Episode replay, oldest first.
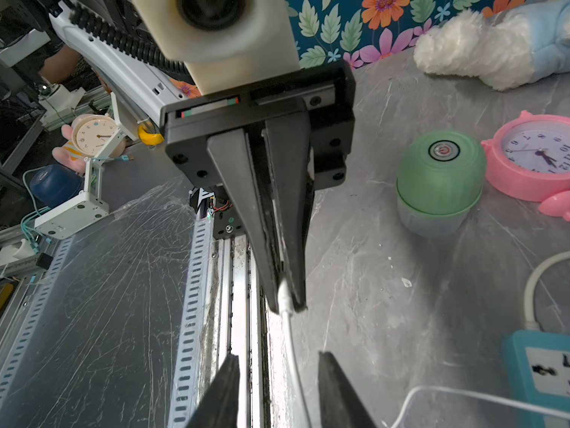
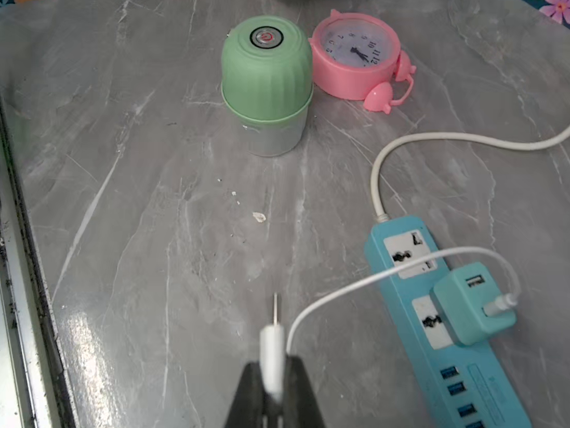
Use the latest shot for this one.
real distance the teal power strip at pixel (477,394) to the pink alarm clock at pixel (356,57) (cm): 33
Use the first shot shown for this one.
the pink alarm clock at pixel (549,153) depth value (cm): 32
